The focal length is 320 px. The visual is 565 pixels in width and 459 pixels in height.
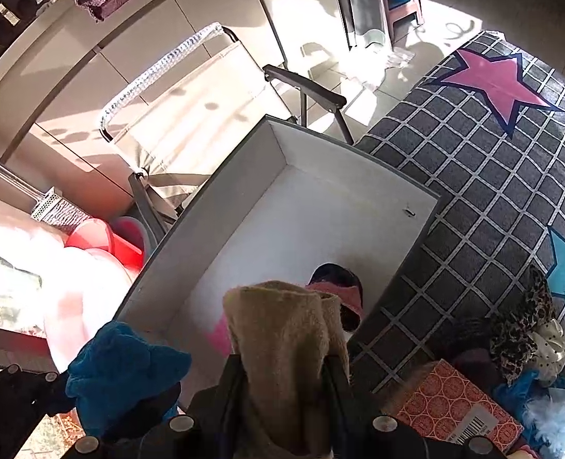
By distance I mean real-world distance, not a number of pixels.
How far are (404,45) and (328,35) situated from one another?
0.388 metres

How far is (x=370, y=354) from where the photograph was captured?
1.004 feet

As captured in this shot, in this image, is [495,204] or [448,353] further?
[495,204]

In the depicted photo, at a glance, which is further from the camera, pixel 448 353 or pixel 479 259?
pixel 479 259

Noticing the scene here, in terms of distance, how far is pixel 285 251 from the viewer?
14.63 inches

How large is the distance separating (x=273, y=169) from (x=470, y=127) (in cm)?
28.6

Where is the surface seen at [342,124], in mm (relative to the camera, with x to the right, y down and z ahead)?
(132, -237, 678)

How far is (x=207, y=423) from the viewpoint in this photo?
7.4 cm

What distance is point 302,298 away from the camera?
11.2cm

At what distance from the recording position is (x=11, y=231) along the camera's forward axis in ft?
2.431

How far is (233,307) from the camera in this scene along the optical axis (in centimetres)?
11.7

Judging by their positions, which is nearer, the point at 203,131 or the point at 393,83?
the point at 203,131

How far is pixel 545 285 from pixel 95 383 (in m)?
0.360

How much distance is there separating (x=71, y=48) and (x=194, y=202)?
2.712 ft

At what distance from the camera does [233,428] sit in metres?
0.082

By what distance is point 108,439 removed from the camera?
0.100m

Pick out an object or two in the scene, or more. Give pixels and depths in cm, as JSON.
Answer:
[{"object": "orange patterned box", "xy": [456, 409], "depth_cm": 14.4}, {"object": "tan sock", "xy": [280, 372], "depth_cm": 9.8}, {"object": "checked cloth", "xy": [512, 176], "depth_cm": 33.5}]

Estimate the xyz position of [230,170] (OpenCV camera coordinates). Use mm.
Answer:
(-55, -64, 339)
